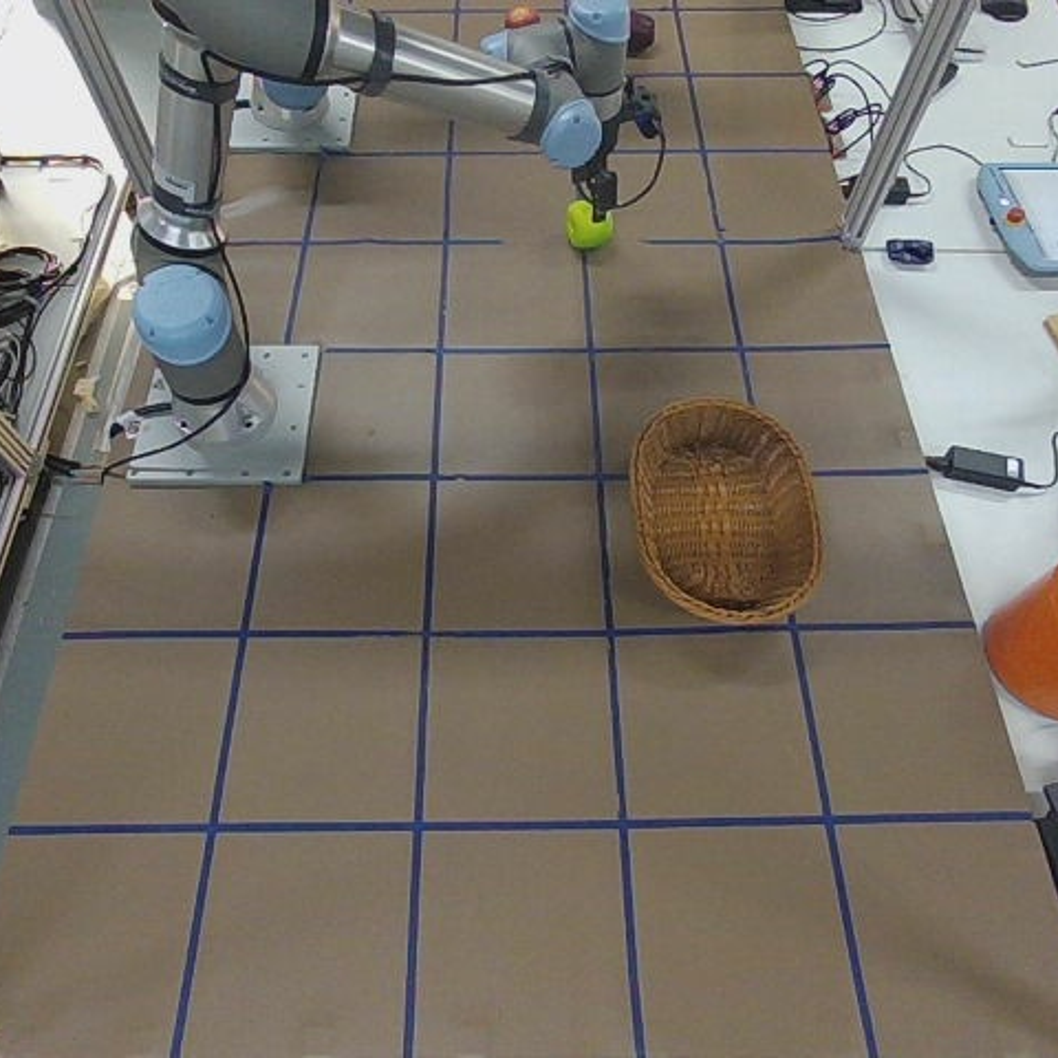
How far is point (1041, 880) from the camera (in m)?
0.910
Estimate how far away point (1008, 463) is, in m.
1.249
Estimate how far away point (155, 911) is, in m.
0.905
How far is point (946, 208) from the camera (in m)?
1.567
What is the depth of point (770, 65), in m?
1.691
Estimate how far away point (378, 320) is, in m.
1.341
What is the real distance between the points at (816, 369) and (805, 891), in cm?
76.1
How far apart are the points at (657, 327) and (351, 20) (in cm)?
67.6
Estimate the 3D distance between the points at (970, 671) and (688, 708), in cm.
36.5
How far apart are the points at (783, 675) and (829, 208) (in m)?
0.892
